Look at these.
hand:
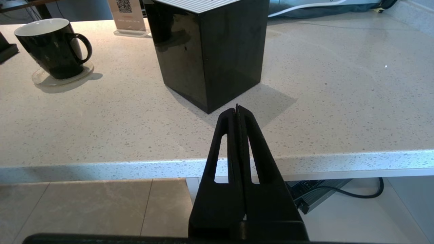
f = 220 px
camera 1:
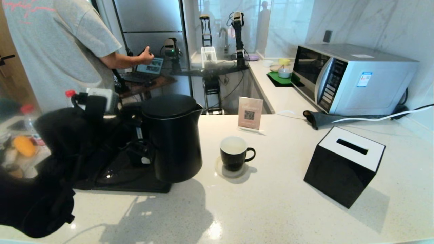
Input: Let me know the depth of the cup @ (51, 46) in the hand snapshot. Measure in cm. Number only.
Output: 38.8
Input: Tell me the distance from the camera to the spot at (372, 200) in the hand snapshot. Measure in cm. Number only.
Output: 110.2
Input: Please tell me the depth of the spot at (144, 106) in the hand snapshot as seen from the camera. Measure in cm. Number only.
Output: 36.4
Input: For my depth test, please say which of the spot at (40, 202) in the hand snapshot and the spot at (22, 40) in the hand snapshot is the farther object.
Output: spot at (40, 202) in the hand snapshot
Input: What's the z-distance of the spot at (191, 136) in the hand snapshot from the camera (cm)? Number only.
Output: 31.1
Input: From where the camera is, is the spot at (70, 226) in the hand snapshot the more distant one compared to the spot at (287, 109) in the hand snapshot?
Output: yes
